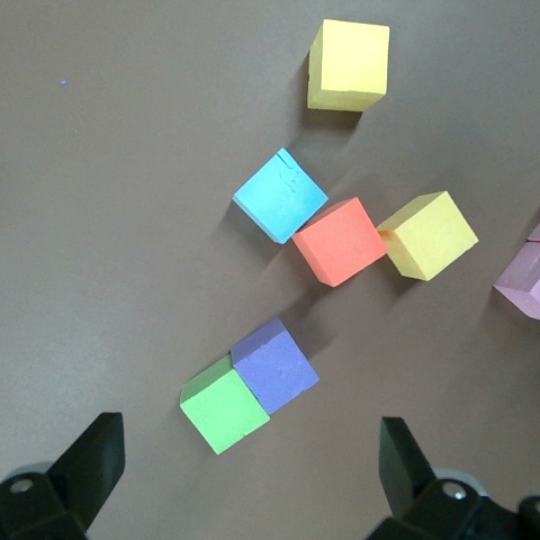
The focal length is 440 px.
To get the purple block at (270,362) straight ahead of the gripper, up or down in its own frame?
down
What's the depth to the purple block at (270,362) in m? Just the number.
0.397
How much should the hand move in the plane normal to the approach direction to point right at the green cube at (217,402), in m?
0.047 left and 0.073 down
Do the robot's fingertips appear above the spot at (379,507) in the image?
yes
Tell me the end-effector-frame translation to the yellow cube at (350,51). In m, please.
0.071 right, 0.237 up and 0.235 forward
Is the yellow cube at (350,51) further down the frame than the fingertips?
no
